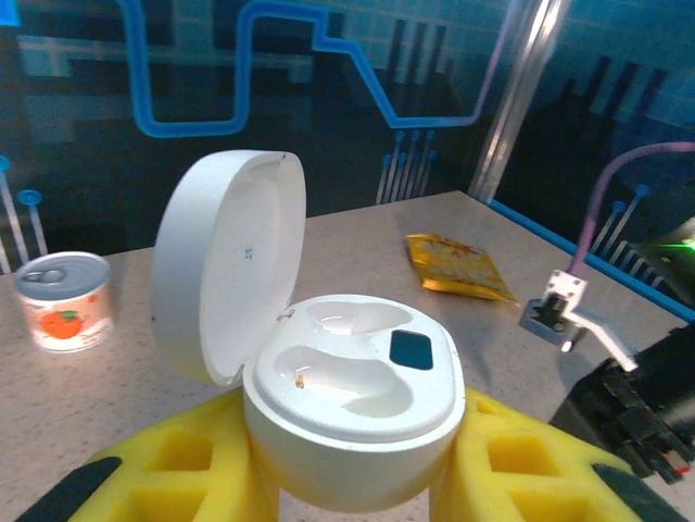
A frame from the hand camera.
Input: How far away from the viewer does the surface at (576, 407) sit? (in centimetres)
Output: 27.4 cm
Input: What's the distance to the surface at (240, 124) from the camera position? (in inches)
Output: 21.0 in
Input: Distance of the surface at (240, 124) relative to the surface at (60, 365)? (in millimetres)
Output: 333 mm
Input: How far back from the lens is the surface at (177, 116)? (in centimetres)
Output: 48.4 cm
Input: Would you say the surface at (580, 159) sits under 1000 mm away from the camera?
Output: Yes
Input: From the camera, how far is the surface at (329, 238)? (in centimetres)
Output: 63.8 cm
